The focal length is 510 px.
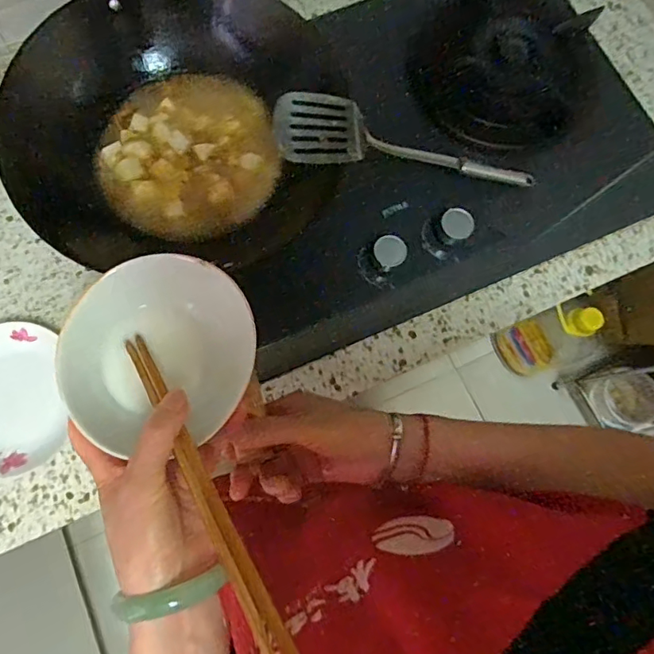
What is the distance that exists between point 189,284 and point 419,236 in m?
0.393

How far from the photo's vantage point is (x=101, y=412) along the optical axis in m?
0.324

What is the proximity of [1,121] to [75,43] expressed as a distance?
0.124m

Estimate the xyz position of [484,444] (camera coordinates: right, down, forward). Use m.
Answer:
(0.115, 0.087, 0.404)

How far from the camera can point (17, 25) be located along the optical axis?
0.597 meters

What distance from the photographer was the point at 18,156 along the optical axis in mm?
476

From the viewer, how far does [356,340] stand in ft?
2.068

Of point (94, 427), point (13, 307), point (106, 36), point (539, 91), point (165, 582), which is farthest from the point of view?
point (539, 91)

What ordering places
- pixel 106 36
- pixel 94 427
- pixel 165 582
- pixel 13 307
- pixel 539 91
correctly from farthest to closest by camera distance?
pixel 539 91 > pixel 13 307 > pixel 106 36 > pixel 94 427 > pixel 165 582

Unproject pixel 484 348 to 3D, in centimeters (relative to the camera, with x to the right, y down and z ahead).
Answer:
(41.2, 5.4, 143.5)

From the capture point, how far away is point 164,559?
27.9cm

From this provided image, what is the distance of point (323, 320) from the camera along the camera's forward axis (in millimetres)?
619

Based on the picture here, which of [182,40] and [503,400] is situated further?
[503,400]

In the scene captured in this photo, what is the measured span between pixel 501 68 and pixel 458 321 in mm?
346

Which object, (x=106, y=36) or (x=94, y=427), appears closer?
(x=94, y=427)

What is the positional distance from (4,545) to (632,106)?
94.9 centimetres

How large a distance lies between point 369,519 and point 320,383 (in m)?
0.249

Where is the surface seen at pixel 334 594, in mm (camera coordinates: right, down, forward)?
(2, 163, 325)

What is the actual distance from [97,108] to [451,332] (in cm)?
49.3

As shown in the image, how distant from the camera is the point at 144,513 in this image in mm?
280

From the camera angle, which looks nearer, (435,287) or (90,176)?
(90,176)

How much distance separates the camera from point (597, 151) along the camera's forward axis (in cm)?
72.7

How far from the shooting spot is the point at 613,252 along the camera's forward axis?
69.0 centimetres
